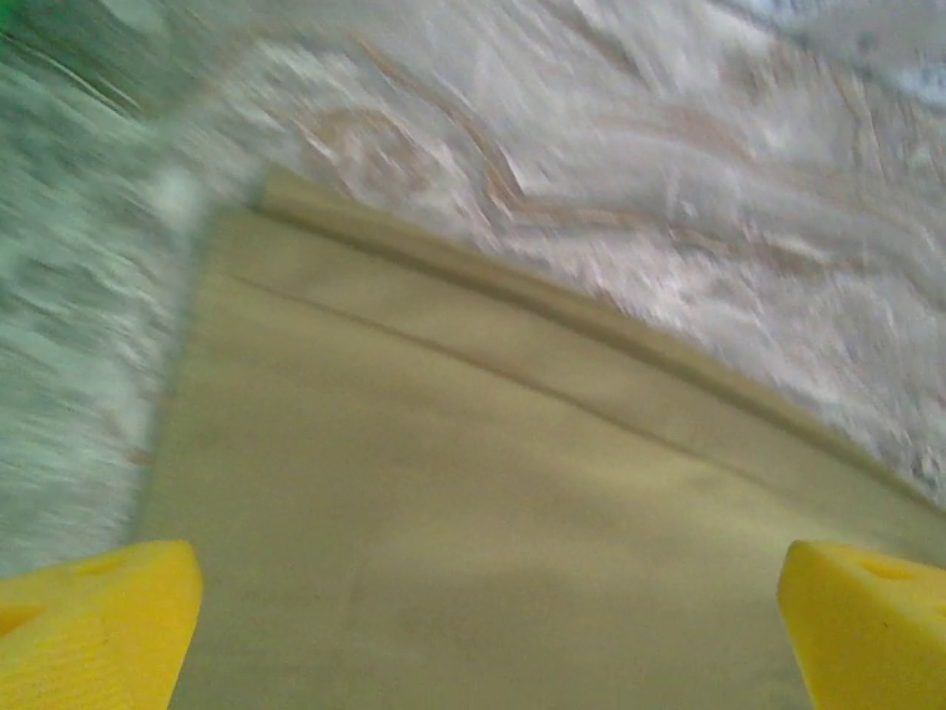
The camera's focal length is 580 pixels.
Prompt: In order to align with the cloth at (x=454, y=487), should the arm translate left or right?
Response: left

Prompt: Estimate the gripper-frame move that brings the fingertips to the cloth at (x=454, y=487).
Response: 1.3 cm to the left, 7.8 cm down and 12.1 cm forward

